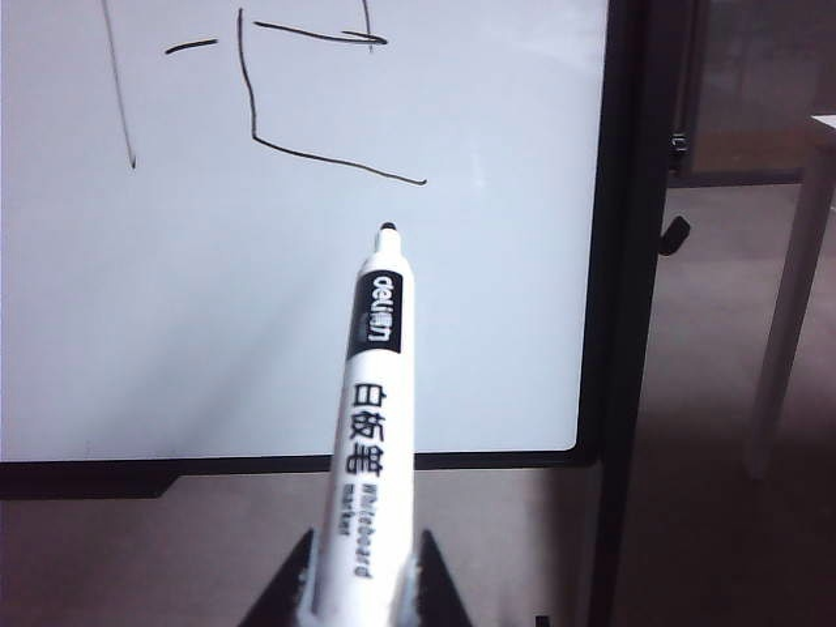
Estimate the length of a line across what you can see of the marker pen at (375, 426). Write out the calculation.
True size ≈ 1.4 cm
Edges: (337, 422), (413, 431)
Apparent size = √((413 − 337)² + (431 − 422)²) = 77 px
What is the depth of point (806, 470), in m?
1.337
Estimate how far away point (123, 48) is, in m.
0.326
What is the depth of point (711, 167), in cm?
293.3
